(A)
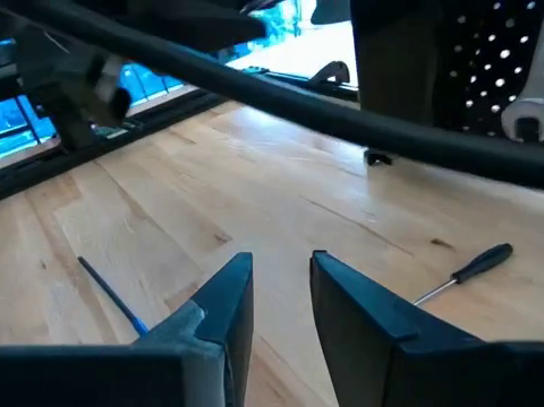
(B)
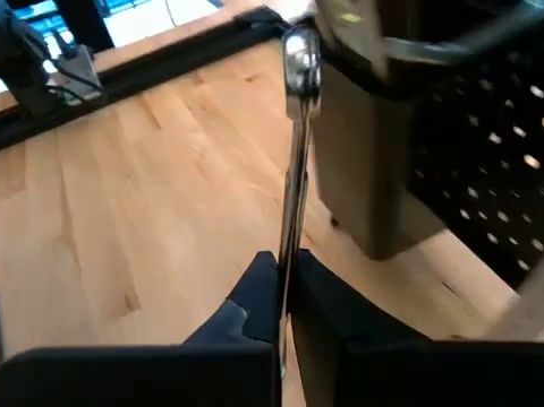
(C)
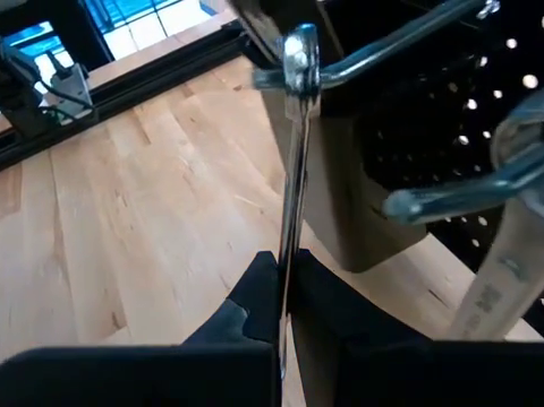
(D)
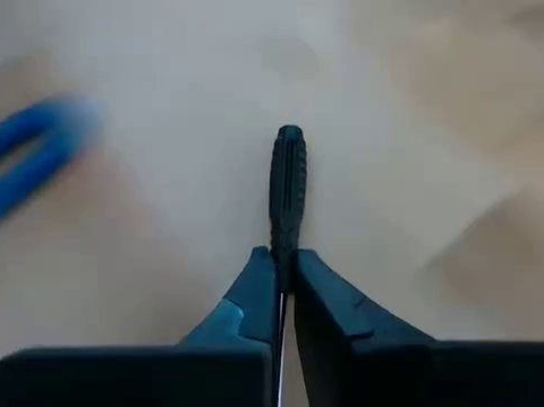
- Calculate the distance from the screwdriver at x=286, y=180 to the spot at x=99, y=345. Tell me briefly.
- ~7.4 cm
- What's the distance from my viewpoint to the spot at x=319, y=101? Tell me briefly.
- 13.4 cm.
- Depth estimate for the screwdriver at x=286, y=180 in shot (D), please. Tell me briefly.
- The screwdriver at x=286, y=180 in shot (D) sits about 11.6 cm away.
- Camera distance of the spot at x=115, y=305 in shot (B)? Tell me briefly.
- That's 30.6 cm.
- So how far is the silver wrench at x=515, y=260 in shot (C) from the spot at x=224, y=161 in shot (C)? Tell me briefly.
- I'd say 35.5 cm.
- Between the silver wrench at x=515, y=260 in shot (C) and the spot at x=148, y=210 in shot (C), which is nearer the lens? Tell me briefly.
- That would be the silver wrench at x=515, y=260 in shot (C).
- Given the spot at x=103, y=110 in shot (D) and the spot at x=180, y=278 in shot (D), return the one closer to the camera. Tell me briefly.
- The spot at x=180, y=278 in shot (D) sits closer.
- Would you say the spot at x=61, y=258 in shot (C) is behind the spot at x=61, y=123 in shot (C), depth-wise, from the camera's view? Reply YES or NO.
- NO
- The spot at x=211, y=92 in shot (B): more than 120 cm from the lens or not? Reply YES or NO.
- NO
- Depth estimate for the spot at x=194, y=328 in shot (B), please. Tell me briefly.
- The depth is 28.4 cm.
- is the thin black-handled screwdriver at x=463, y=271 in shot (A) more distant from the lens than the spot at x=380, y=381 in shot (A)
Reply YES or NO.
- YES
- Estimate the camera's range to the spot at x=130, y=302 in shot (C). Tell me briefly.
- That's 31.5 cm.
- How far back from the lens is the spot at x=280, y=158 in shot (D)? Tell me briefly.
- 11.9 cm from the camera.
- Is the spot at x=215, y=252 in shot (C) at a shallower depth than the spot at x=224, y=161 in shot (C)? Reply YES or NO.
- YES
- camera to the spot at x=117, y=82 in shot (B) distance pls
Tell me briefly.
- The depth is 53.2 cm.
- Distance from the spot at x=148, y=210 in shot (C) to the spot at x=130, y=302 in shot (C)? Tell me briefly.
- roughly 10.8 cm
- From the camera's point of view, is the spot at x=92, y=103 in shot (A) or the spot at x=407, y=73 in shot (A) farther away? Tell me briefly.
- It would be the spot at x=407, y=73 in shot (A).
